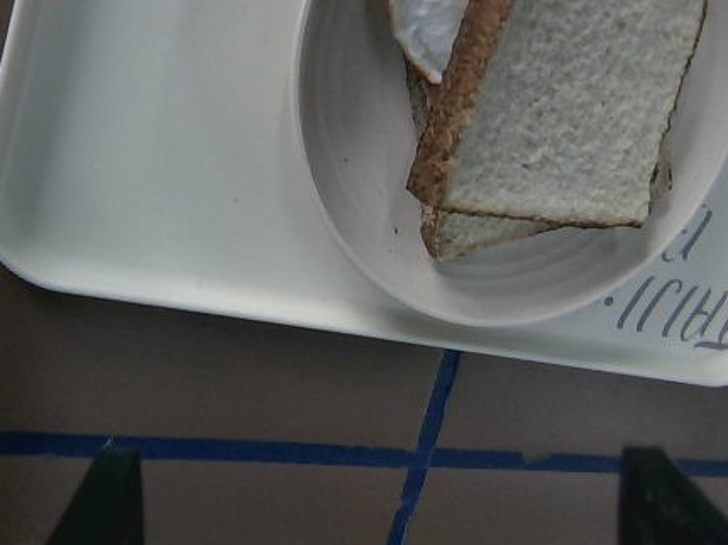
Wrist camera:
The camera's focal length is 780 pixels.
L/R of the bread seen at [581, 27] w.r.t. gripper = right
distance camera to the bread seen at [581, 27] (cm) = 26.1
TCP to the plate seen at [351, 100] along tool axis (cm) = 13.8
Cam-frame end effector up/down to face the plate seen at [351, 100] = up
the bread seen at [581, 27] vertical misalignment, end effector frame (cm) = 10.0 up
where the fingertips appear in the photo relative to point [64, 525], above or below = above
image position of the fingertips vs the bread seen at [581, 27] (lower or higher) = lower
